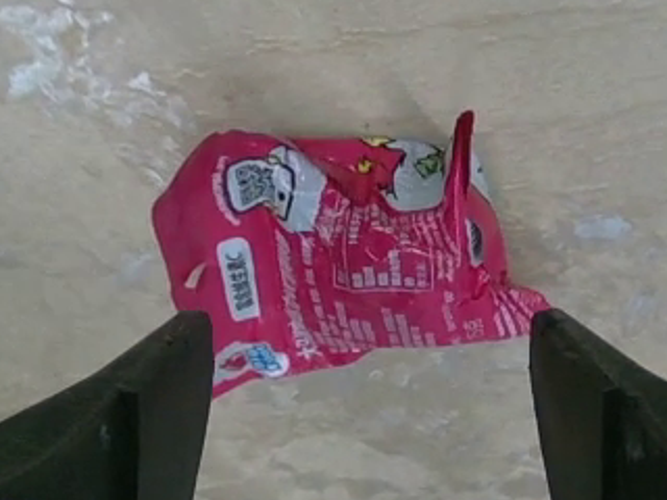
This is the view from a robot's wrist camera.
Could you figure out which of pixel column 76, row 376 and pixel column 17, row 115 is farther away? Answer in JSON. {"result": "pixel column 76, row 376"}
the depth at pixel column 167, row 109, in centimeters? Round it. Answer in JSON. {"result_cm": 20}
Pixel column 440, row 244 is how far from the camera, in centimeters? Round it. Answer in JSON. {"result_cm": 19}
